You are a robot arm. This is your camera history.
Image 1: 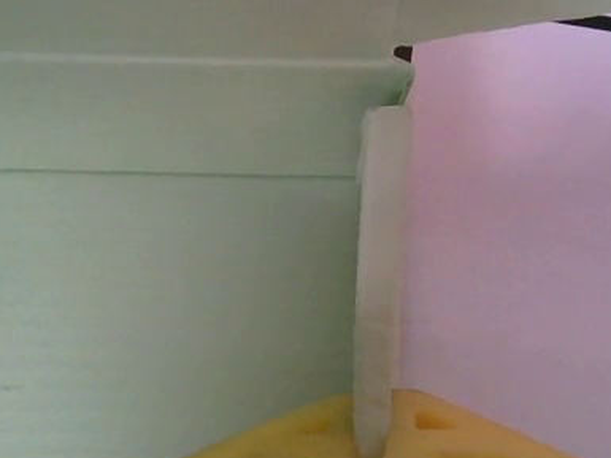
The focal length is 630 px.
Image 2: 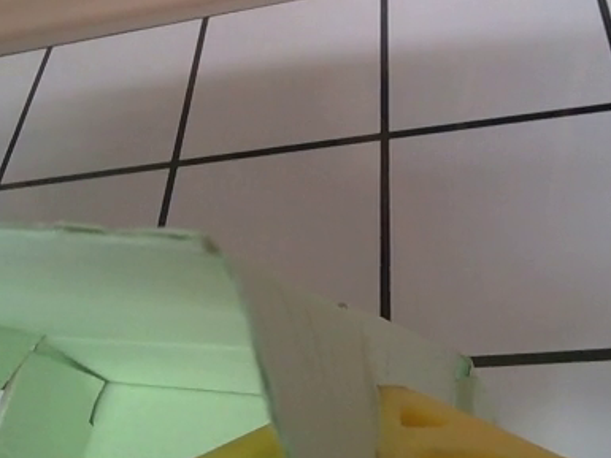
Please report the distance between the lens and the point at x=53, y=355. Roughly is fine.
22 centimetres
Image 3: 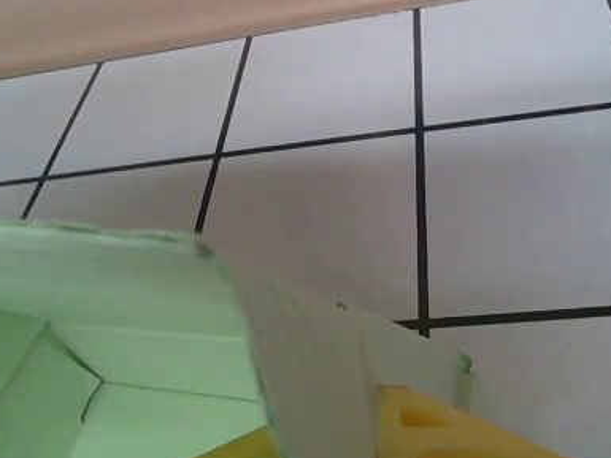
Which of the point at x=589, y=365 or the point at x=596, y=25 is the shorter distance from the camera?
the point at x=589, y=365
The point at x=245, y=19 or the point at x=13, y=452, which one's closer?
the point at x=13, y=452
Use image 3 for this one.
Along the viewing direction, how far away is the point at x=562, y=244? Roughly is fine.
23 centimetres
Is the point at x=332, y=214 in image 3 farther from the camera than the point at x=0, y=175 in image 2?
no
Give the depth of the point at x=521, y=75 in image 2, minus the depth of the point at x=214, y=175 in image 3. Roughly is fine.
-4 centimetres
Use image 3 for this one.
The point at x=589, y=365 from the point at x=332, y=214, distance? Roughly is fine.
12 centimetres
